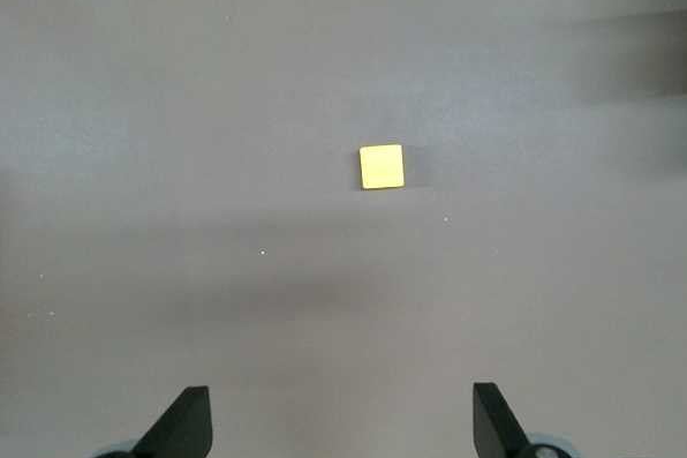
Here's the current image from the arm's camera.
the block horizontal offset from tool tip (centimeters)	2.8 to the right
fingers-to-block vertical offset, tool frame (centimeters)	8.8 up
